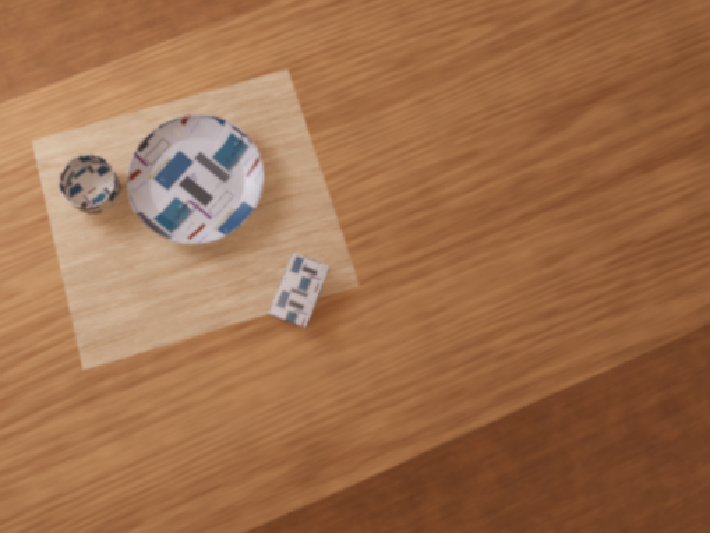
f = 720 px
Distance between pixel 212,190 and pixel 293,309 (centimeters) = 22.3 cm
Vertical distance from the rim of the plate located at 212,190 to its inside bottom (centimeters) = 2.0 cm
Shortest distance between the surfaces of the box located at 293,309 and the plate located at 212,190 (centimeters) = 8.4 cm
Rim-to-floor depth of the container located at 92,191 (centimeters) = 3.7 cm
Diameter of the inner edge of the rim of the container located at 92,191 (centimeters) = 8.1 cm
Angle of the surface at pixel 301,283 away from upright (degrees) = 90°
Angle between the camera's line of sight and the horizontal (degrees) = 77°
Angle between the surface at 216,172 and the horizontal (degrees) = 0°
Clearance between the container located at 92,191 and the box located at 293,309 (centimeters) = 27.9 cm
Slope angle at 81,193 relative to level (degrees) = 0°
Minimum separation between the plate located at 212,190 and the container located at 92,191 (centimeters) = 1.3 cm
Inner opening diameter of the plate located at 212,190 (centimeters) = 20.3 cm
